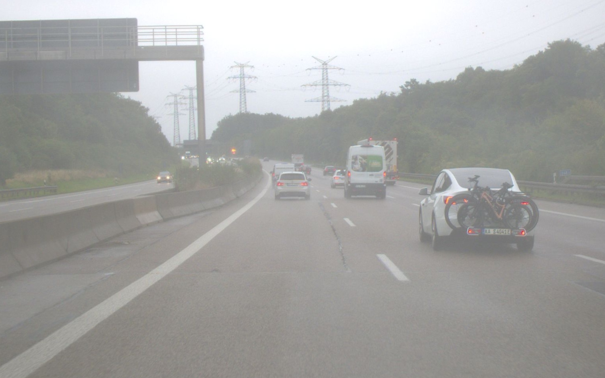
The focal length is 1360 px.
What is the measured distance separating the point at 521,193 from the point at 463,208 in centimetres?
106

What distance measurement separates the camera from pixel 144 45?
65.6 metres

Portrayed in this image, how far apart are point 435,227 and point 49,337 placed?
11.8 metres

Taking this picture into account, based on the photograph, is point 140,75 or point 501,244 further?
point 140,75

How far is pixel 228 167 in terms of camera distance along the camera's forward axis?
60.3m

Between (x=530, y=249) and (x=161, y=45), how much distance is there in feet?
141

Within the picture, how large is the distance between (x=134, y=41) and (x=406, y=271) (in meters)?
46.3

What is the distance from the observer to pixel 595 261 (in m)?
23.5

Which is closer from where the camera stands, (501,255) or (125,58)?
(501,255)

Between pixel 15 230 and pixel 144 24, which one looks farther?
pixel 144 24

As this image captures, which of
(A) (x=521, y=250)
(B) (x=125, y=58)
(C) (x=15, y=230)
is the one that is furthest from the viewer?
(B) (x=125, y=58)

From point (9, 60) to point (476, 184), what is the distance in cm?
4405

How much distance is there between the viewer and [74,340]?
40.8 ft

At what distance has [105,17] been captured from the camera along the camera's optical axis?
65640 mm

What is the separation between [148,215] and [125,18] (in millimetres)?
30097

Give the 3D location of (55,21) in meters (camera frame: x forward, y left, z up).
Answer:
(65.66, 11.92, 8.02)

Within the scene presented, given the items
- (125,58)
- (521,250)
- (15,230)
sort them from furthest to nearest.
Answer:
(125,58) → (521,250) → (15,230)

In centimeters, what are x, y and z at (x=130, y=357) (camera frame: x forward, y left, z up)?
(1135, 144, -139)

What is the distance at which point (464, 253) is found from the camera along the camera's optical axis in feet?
77.1

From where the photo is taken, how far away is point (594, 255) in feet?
79.6

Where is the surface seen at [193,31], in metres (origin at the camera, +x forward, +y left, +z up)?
(64.36, 5.15, 7.37)

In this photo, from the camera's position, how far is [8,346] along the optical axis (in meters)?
12.0

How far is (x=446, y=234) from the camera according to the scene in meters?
24.0
